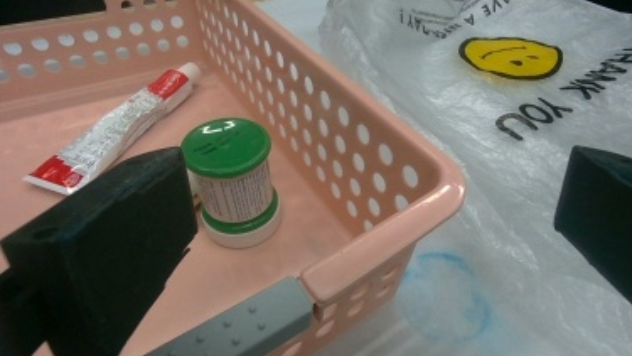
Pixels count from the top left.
Question: Distance from camera: which is greater, the pink basket or the bag?
Answer: the bag

Question: The red-and-white tube less wide than 6 cm?
Answer: yes

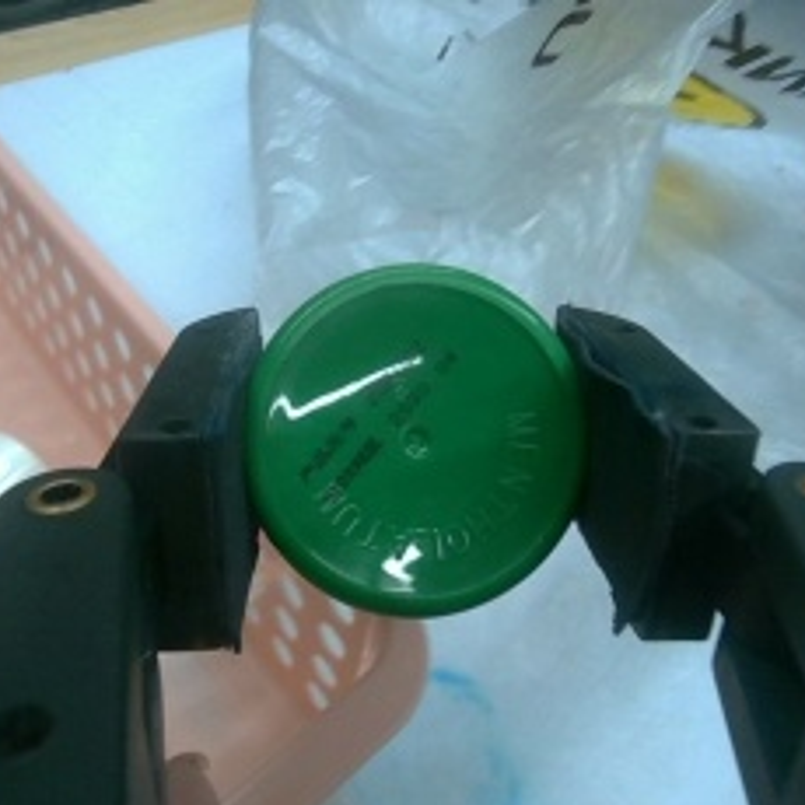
Question: The green-capped bottle less wide than 9 cm?
Answer: yes

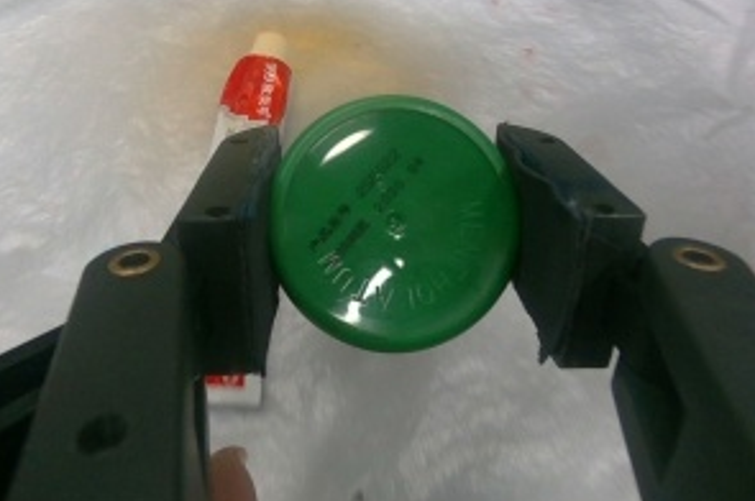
Question: The round green lid less wide than 7 cm?
Answer: yes

